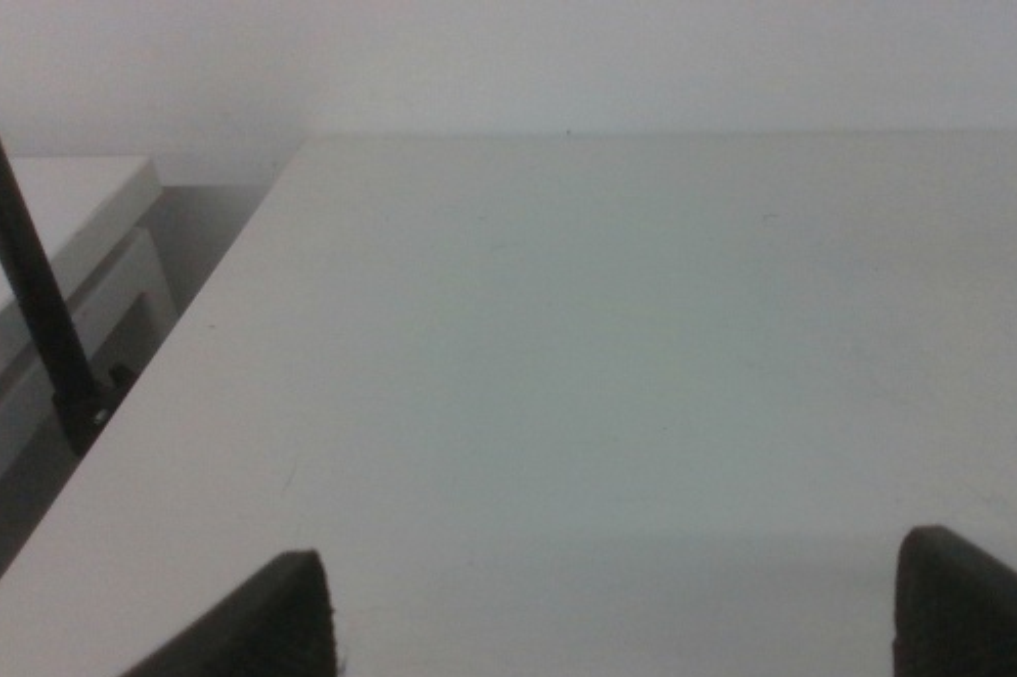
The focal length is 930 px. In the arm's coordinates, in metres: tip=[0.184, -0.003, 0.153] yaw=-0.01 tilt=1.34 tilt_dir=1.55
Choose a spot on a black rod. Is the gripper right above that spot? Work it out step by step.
Black rod: at (19, 246)
Spot straight below the gripper: below the picture
Offset right in the picture ≈ -0.248 m
Offset up in the picture ≈ 0.285 m
Picture right, in the arm's axes = (cos(yaw), sin(yaw)) = (cos(-0.01), sin(-0.01)) = (1.000, -0.010)
Picture up, in the arm's axes = (-sin(yaw), cos(yaw)) = (0.010, 1.000)
Move = offset right * picture right + offset up * picture up = -0.248 * (1.000, -0.010) + 0.285 * (0.010, 1.000) = (-0.245, 0.287) m
Target = tip + move = (0.184, -0.003) + (-0.245, 0.287) = (-0.061, 0.284) m
Length of the move = sqrt((-0.245)^2 + 0.287^2) = 0.377 m
Lined up (within 0.02 m)? 0.377 >= 0.02, so no
